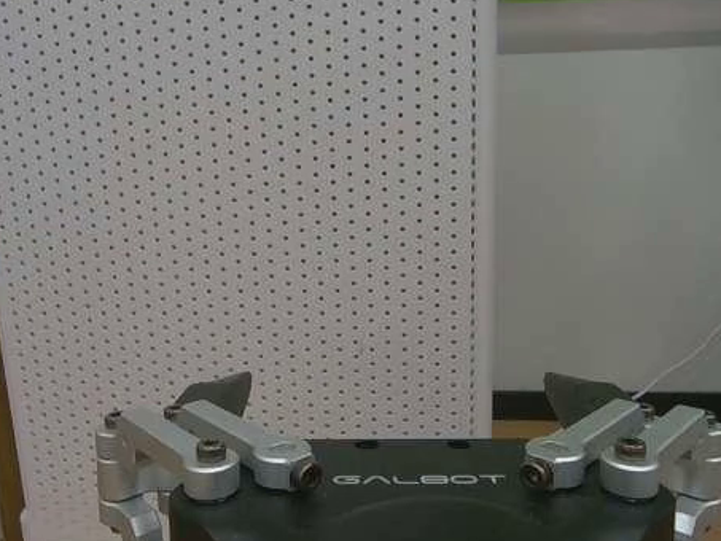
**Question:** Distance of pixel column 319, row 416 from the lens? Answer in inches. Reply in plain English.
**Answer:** About 27.2 inches from the camera.

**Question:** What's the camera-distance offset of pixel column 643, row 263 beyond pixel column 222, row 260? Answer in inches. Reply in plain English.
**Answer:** Pixel column 643, row 263 is 18.9 inches farther back.

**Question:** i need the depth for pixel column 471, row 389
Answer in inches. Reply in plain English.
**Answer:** Pixel column 471, row 389 sits about 26.3 inches away.

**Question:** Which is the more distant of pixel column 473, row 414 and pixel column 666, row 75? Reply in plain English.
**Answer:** pixel column 666, row 75

